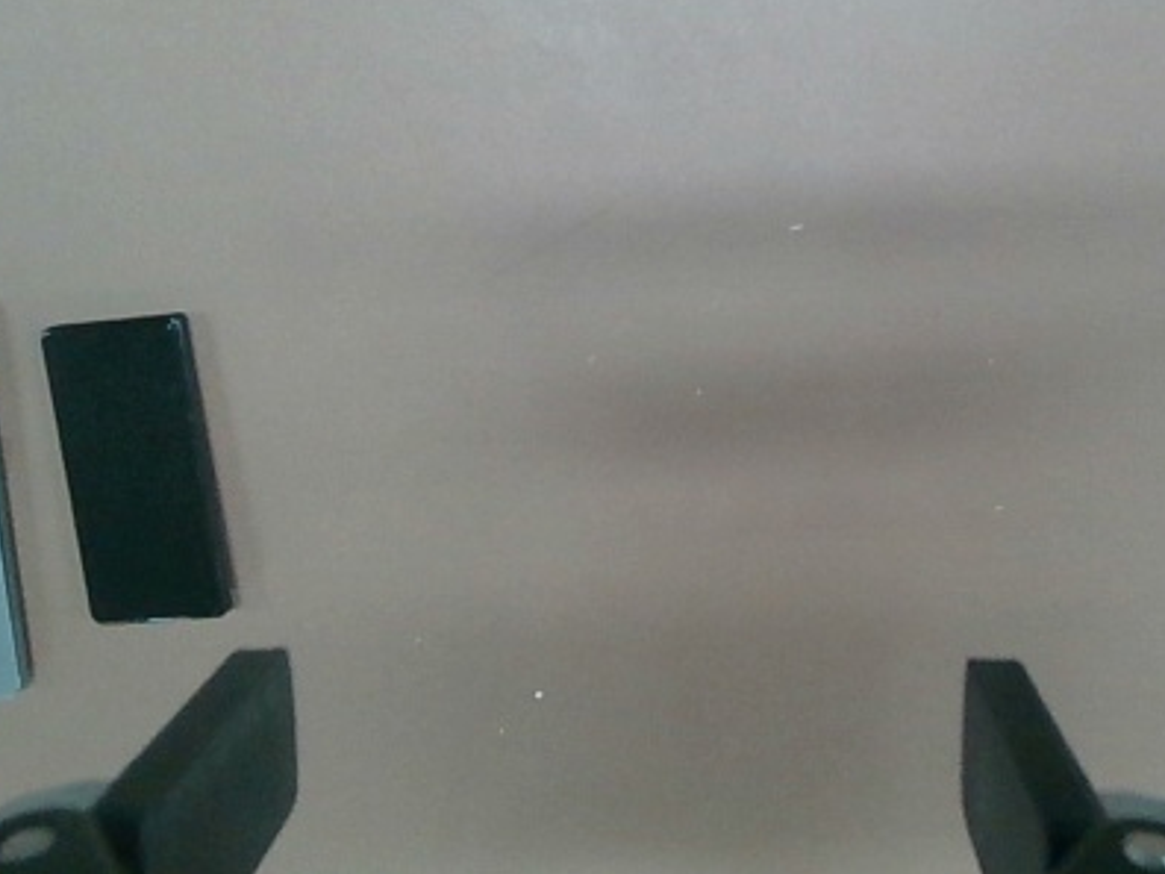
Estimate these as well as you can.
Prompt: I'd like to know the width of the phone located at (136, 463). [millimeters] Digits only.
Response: 78

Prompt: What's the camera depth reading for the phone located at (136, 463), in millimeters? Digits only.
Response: 571

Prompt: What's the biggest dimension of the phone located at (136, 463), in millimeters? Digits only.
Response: 155

